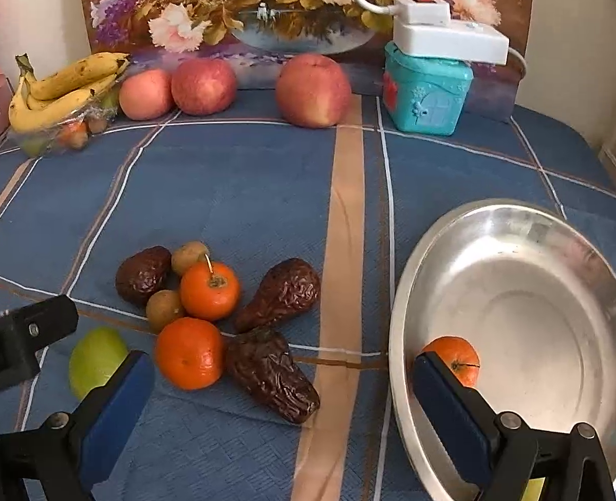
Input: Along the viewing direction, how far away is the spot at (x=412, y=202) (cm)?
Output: 22.6
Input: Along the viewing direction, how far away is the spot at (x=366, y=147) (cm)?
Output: 26.8
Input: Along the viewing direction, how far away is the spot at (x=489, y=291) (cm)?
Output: 19.0
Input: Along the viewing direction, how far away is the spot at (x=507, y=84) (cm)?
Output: 29.2
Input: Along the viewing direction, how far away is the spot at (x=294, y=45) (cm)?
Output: 30.8
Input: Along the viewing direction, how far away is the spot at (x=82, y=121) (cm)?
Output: 26.7
